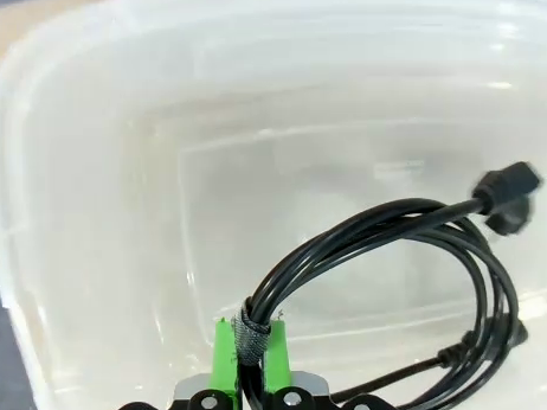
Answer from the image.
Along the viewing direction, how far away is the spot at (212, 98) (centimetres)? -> around 20.7 centimetres
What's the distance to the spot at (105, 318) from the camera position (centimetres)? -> around 17.7 centimetres
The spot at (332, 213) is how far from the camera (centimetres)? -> around 23.3 centimetres
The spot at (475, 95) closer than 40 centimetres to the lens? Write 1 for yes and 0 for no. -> 1
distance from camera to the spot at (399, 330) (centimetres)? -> around 24.4 centimetres
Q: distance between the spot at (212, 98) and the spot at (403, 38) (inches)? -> around 3.7 inches
